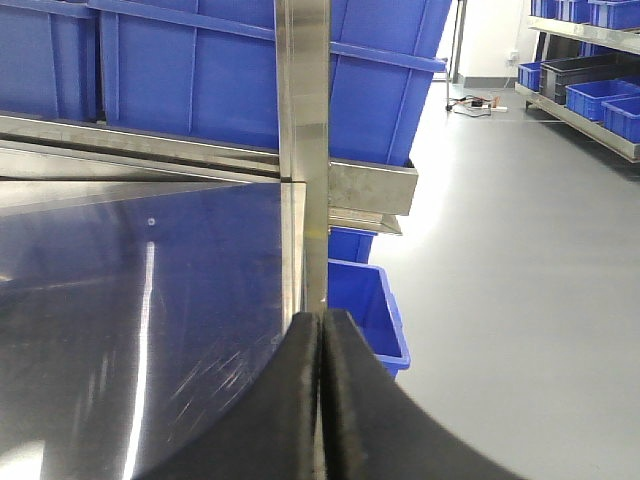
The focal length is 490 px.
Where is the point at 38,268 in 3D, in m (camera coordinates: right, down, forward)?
(-0.250, 0.040, 0.443)

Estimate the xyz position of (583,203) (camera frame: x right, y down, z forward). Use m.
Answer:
(1.346, -0.104, 2.545)

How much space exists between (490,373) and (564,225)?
1.170 meters

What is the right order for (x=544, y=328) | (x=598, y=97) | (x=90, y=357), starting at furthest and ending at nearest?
1. (x=598, y=97)
2. (x=544, y=328)
3. (x=90, y=357)

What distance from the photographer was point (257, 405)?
7.6 cm

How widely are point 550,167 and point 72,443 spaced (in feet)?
10.497

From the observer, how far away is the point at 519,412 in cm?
130.7

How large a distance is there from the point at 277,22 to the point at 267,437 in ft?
1.864

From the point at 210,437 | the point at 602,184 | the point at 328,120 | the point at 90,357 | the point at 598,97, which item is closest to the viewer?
the point at 210,437

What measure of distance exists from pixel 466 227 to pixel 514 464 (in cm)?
126.3

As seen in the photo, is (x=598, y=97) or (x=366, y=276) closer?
(x=366, y=276)

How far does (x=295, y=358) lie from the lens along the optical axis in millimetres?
92

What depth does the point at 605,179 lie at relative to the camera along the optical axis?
9.377 ft

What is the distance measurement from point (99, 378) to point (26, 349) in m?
0.066

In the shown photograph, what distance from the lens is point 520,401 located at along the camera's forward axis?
134.3 cm

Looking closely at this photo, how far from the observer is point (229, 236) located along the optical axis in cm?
50.4

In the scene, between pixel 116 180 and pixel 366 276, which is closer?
pixel 116 180

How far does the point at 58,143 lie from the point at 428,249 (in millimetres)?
1650

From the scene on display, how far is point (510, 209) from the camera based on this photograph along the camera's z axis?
2.471 meters

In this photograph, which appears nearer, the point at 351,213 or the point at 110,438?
the point at 110,438

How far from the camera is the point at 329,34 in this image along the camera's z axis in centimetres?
57.2

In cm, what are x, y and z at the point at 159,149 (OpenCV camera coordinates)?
(-21.8, -10.1, 67.7)

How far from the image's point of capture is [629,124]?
281.0 centimetres
